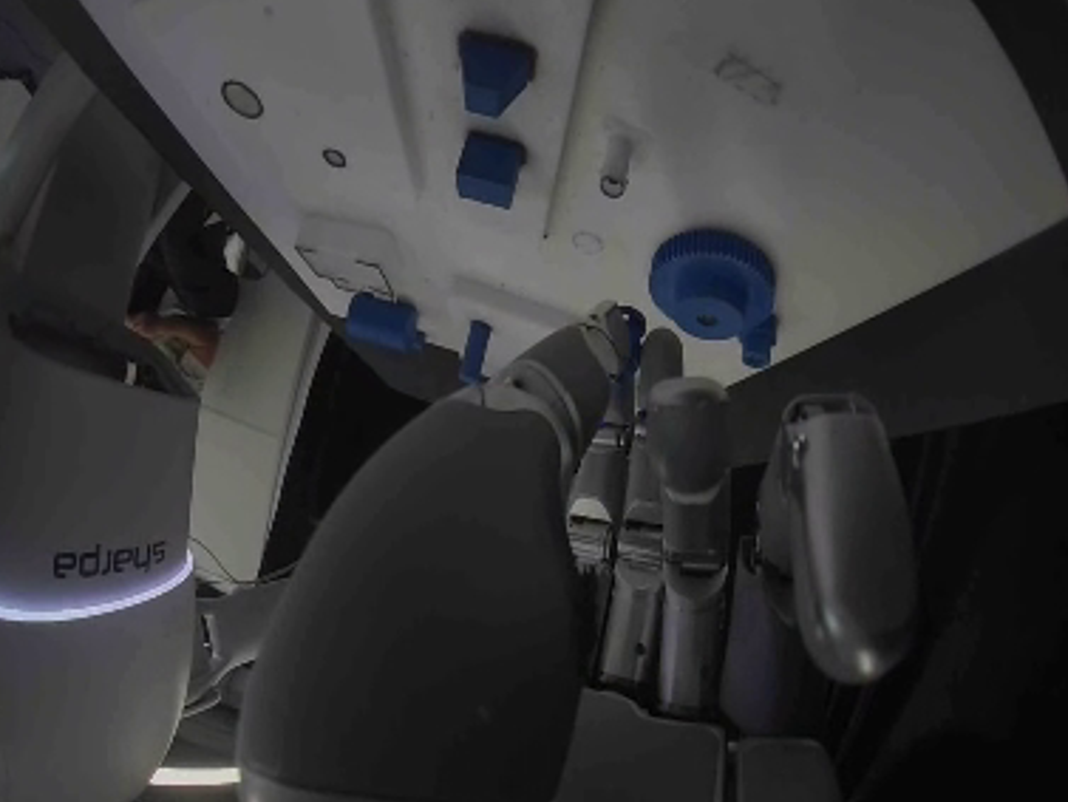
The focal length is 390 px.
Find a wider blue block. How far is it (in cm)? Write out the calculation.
Location: (488, 165)
Opposite edges: (480, 200), (497, 137)
Size in pixels = √((497 − 480)² + (200 − 137)²) = 65 px
True size ≈ 2.2 cm
Distance = focal length × true size / size in pixels = 390 × 2.2 / 65 = 13.2 cm
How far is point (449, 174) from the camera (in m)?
0.156
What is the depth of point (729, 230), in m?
0.141
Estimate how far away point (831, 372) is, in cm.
18.8
